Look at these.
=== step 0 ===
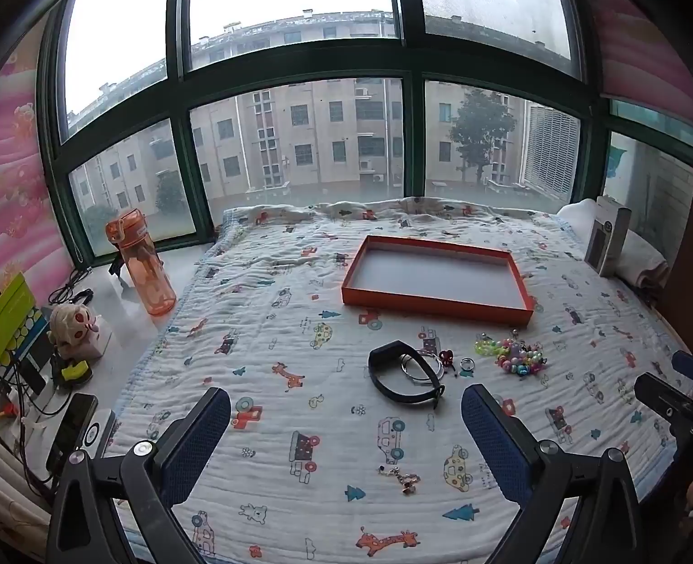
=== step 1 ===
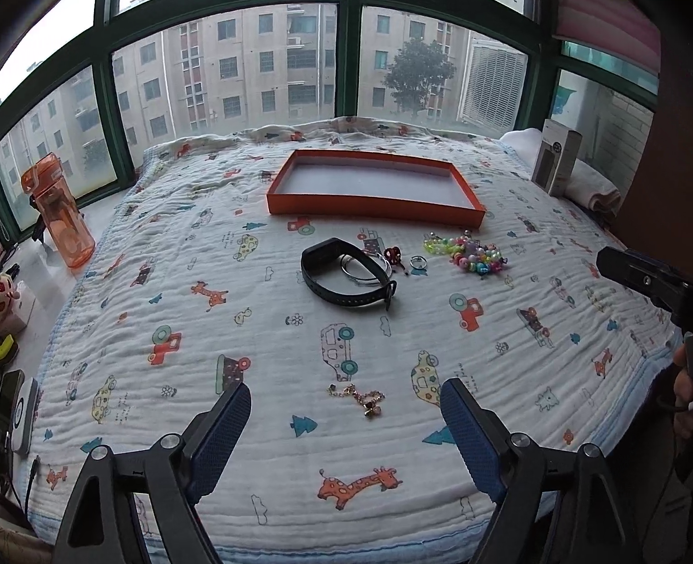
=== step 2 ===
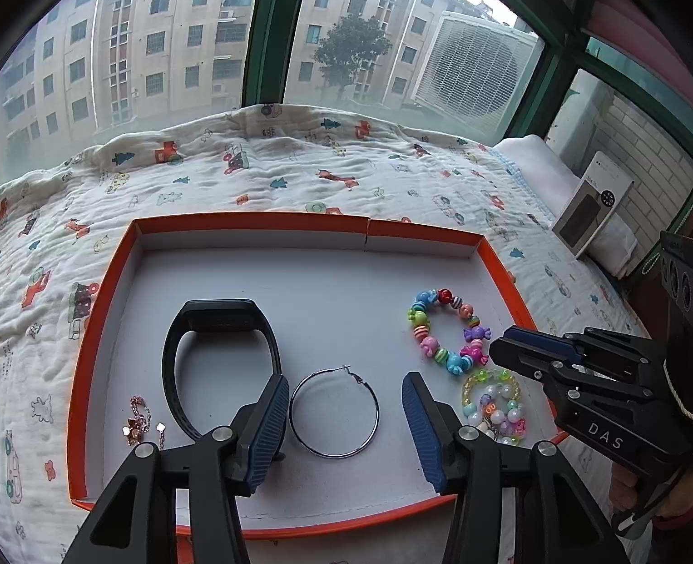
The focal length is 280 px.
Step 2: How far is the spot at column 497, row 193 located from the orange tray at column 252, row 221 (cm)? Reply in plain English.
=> The distance is about 39cm.
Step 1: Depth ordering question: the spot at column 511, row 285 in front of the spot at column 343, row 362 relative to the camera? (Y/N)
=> N.
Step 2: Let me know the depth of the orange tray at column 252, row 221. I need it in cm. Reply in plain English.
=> Roughly 19cm.
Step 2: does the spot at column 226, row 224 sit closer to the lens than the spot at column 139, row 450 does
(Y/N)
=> N.
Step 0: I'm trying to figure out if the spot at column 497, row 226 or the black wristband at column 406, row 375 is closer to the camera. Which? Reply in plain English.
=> The closer one is the black wristband at column 406, row 375.
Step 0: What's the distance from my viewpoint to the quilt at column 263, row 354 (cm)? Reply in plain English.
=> Approximately 36cm.
